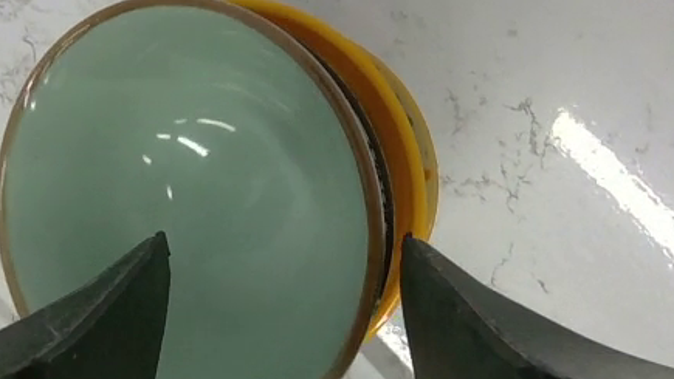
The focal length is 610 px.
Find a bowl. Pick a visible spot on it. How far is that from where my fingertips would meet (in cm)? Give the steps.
Where the fingertips would meet: at (283, 253), depth: about 14.9 cm
Bowl: at (175, 116), depth: about 16.0 cm
Forward = object depth - fingertip depth = 16.0 - 14.9 = 1.1 cm
Right of the fingertips: about -2.8 cm
Down from the fingertips: about -3.4 cm
Straight-line distance = sqrt(forward^2 + right^2 + down^2) = sqrt(1.1^2 + (-2.8)^2 + (-3.4)^2) = 4.5 cm
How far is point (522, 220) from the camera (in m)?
0.26
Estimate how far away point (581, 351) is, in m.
0.08
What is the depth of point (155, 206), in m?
0.17
